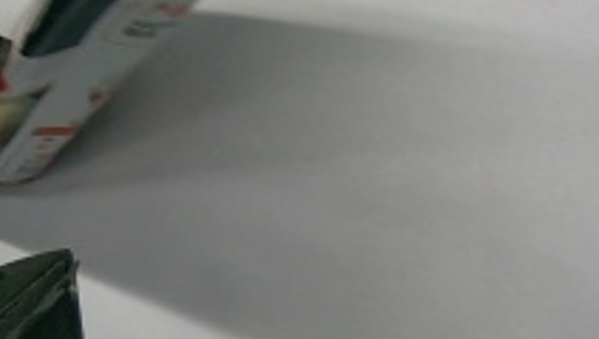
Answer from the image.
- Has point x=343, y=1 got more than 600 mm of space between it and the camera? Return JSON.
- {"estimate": false}
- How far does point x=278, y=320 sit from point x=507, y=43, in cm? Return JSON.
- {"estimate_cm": 14.4}
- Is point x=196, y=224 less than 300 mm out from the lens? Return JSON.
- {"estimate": true}
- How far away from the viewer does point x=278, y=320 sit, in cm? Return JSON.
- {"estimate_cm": 17.4}
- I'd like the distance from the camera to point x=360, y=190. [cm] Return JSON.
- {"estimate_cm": 20.4}
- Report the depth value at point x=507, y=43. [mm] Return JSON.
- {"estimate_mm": 242}
